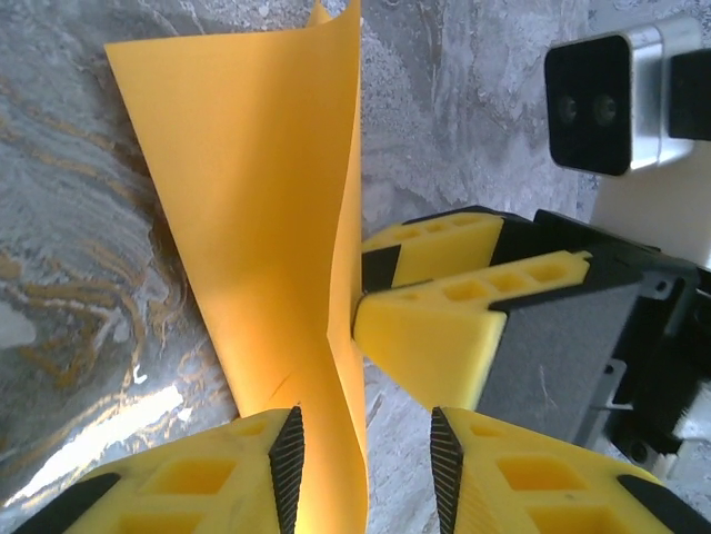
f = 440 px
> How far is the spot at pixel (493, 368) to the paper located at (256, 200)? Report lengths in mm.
About 74 mm.
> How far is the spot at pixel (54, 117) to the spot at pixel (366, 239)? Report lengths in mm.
About 110 mm.
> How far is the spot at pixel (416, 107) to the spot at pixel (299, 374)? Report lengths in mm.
About 127 mm.
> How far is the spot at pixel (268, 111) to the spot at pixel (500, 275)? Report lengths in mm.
About 76 mm.
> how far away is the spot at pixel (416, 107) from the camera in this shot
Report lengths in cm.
About 19.2 cm.
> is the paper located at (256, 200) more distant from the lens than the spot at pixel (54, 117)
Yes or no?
Yes.
